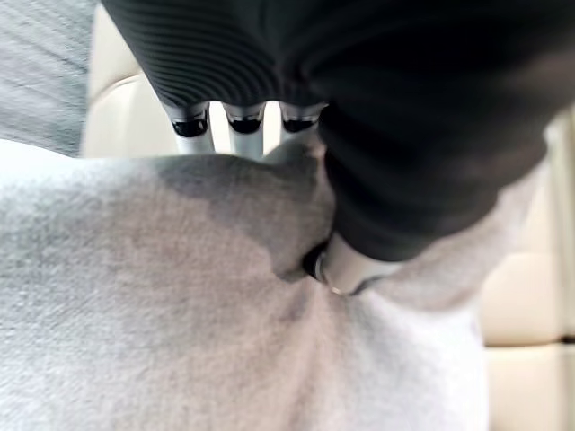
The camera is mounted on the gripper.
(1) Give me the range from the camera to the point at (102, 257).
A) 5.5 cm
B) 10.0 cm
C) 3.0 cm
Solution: B
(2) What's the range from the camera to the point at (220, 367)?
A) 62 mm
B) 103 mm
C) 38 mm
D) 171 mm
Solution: B
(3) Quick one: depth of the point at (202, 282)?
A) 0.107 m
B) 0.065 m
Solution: A
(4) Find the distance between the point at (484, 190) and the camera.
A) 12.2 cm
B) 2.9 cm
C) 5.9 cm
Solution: C
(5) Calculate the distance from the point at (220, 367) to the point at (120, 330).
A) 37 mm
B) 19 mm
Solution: A
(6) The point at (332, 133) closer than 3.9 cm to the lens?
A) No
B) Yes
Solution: A
